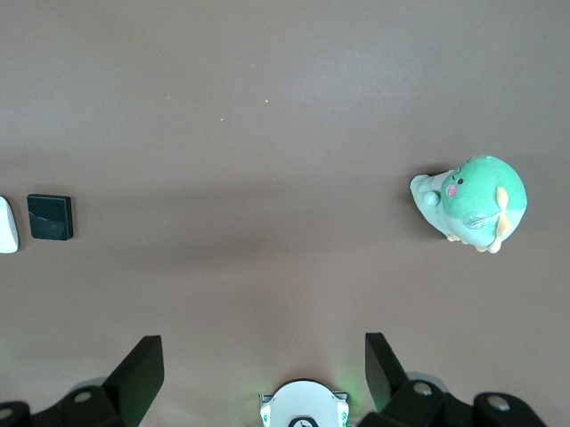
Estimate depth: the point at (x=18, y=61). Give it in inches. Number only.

22.9

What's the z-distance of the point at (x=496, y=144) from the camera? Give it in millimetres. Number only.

589

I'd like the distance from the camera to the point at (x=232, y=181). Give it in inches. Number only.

24.5

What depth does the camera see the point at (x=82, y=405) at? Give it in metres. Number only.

0.099

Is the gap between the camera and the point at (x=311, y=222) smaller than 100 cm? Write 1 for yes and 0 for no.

1

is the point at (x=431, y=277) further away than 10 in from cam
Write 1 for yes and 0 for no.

1

